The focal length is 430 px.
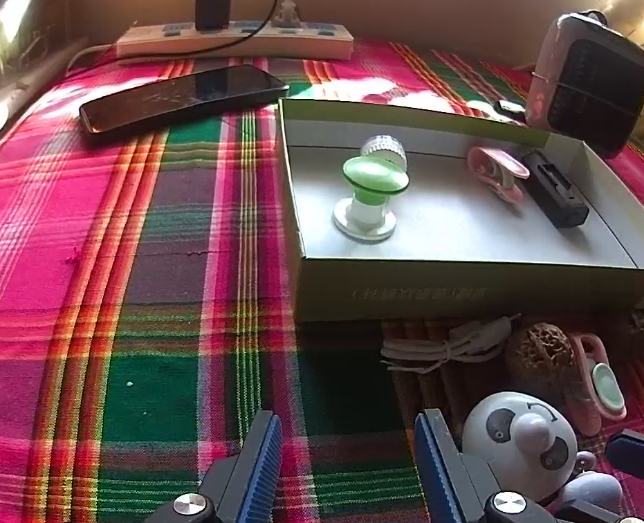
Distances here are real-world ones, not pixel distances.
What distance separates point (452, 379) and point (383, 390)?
3.1 centimetres

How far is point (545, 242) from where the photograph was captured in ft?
0.784

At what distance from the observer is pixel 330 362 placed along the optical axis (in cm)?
16.4

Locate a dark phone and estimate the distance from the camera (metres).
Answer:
(185, 99), 0.295 metres

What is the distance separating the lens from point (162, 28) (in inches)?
16.19

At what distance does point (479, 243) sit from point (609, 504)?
15.3 cm

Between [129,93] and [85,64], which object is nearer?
[129,93]

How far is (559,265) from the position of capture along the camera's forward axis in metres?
0.166

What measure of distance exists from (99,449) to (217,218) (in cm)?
13.0

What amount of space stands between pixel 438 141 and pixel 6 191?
11.61 inches

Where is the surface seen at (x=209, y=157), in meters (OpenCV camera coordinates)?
(-0.071, -0.067, 0.259)

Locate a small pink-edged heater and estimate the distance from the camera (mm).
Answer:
(589, 82), 310 mm

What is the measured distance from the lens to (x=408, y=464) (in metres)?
0.137

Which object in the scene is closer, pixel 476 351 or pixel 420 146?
pixel 476 351

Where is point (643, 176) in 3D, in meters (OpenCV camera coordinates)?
(0.360, -0.110, 0.378)

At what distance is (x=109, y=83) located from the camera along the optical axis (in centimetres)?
34.8

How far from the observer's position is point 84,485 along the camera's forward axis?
0.379ft

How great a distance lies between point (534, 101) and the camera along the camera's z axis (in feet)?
1.145

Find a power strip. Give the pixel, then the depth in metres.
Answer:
(236,37), 0.401 metres
